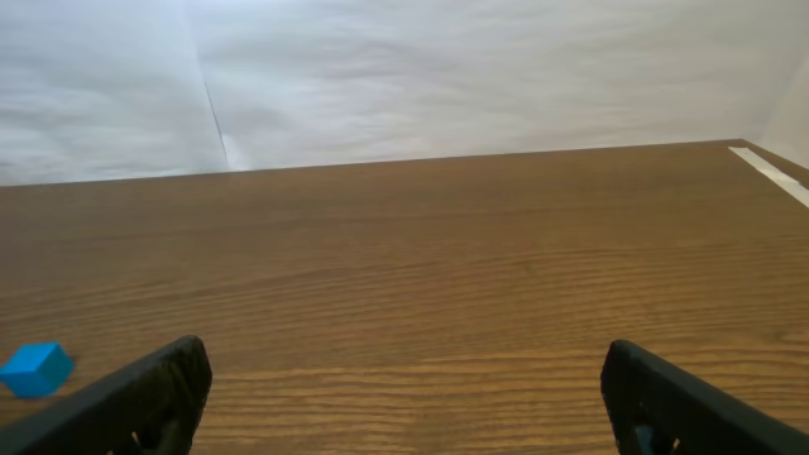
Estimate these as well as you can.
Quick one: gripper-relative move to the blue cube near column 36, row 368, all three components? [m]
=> 0.262 meters to the left; 0.149 meters down; 0.132 meters forward
